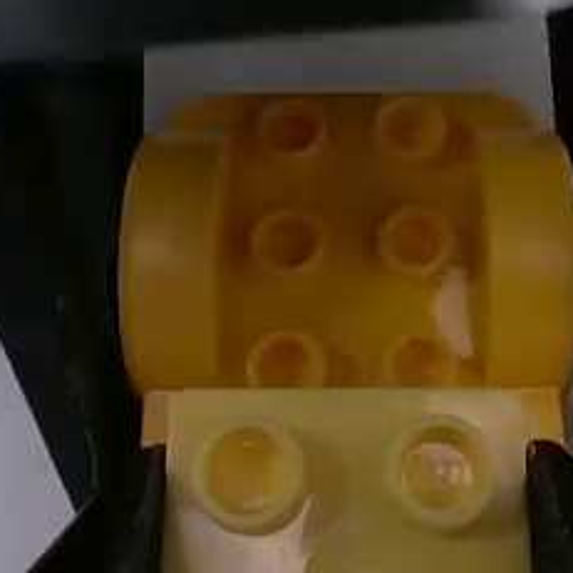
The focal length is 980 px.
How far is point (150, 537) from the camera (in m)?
0.08
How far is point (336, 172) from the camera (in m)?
0.12
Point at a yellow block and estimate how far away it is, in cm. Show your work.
Position in the image: (346, 571)
Edge pixels: (164, 560), (527, 560)
Apparent span = 527 − 164 = 363 px
Physical span ≈ 3.1 cm
Distance from the camera = focal length × physical span ÷ apparent span = 980 × 3.1 ÷ 363 = 8.4 cm
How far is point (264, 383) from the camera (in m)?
0.11
